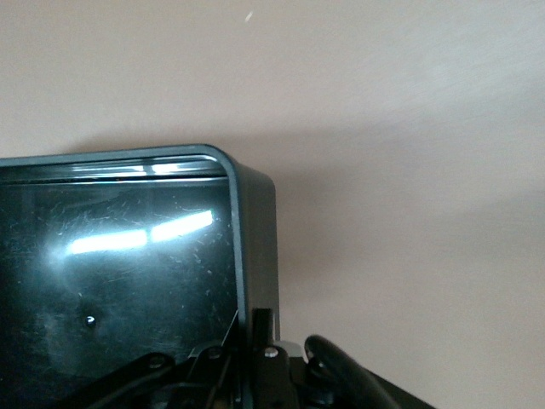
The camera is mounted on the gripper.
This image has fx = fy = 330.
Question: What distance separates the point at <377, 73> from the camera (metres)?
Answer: 0.233 metres or so.

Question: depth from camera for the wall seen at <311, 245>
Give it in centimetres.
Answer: It's about 26.8 centimetres away.

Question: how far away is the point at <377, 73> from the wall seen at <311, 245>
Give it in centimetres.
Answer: Looks like 13.8 centimetres.

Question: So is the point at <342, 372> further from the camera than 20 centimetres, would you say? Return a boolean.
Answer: False

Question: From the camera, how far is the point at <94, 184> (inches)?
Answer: 8.4 inches.

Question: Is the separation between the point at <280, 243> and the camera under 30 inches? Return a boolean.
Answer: True

